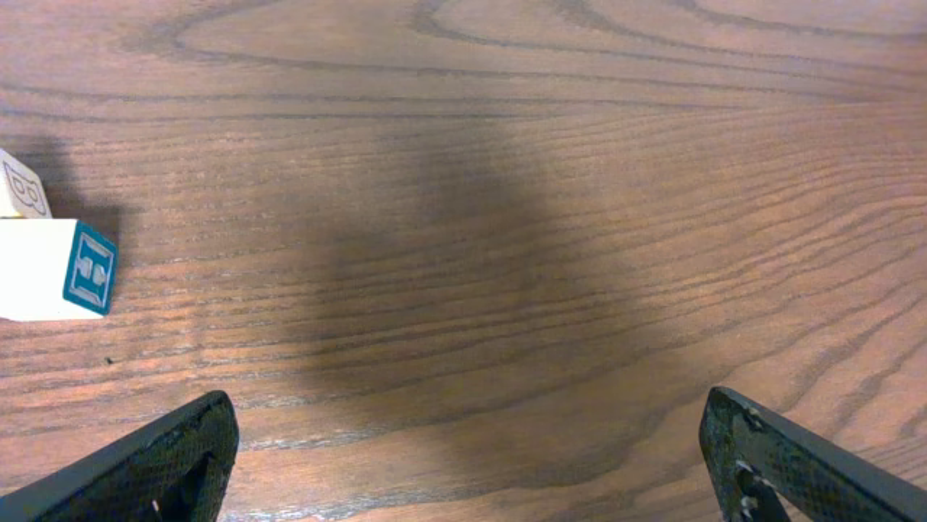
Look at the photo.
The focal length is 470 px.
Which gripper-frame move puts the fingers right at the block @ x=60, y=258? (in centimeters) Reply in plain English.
Should be 13.8 cm to the left, 0.4 cm up and 7.3 cm forward.
